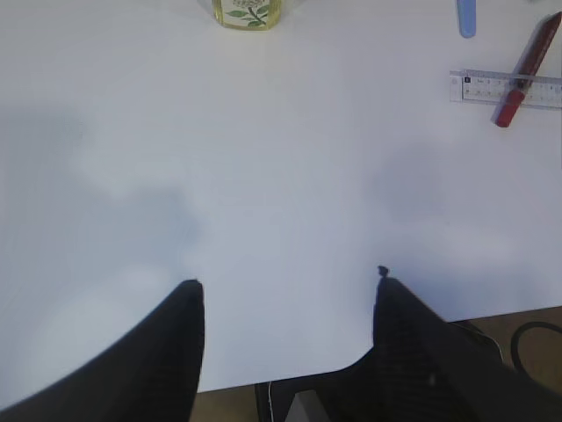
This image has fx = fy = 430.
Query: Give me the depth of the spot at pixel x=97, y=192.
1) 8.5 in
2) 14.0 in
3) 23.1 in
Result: 2)
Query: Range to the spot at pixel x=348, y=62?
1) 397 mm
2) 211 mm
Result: 1)
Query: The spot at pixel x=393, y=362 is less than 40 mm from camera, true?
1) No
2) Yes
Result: 1)
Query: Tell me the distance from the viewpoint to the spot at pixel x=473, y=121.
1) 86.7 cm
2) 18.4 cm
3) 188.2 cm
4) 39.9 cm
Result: 4)
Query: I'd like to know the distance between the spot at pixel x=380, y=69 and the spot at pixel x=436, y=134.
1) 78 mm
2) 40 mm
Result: 1)
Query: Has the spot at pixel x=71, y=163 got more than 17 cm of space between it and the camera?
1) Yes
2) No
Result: 1)
